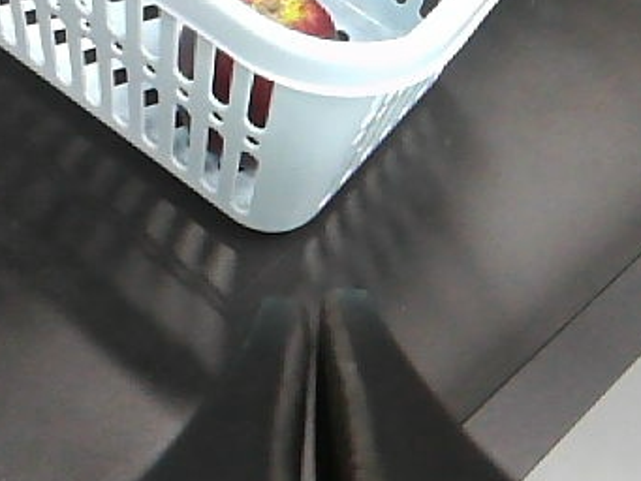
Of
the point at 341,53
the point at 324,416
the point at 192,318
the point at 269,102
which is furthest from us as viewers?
the point at 192,318

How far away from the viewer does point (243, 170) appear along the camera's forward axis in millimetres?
375

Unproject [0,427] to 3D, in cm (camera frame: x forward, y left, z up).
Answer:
(33.7, 11.2, -6.5)

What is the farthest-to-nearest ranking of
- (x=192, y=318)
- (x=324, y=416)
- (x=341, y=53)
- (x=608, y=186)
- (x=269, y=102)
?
(x=608, y=186) > (x=192, y=318) > (x=269, y=102) > (x=341, y=53) > (x=324, y=416)

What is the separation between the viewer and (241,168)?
0.374m

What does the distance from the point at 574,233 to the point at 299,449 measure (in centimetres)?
36.7

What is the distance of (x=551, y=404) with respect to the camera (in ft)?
1.064

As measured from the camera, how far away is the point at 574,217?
17.28 inches

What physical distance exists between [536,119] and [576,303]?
0.334 ft

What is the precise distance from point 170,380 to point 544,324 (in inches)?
6.33

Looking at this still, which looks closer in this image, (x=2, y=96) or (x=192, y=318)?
(x=192, y=318)

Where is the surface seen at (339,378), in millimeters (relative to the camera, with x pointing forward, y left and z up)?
(96, -2, -14)

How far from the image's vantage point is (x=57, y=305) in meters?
0.364

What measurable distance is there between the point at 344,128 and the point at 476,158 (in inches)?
5.43

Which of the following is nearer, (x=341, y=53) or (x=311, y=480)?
(x=311, y=480)

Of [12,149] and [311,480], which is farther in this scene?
[12,149]

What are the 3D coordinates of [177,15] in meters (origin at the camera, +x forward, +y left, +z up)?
(0.278, 0.044, 0.068)

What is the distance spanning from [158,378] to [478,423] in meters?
0.120

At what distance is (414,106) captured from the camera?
45.5cm

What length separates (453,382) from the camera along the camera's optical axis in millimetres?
384

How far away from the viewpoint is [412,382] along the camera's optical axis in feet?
0.312

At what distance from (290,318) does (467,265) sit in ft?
1.016

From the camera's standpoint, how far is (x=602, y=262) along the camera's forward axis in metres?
0.429
